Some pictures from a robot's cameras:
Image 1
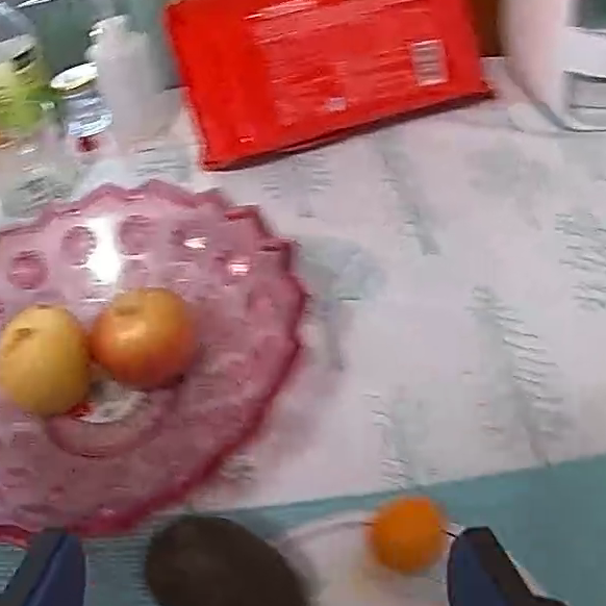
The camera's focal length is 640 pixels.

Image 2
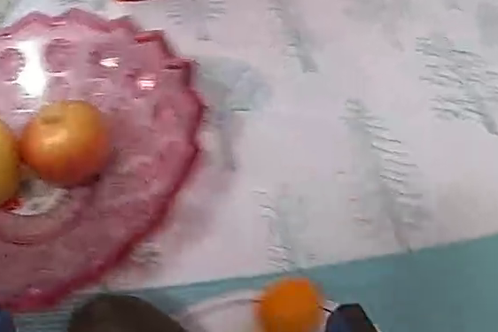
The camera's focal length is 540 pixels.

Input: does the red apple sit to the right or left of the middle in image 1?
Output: left
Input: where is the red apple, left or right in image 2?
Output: left
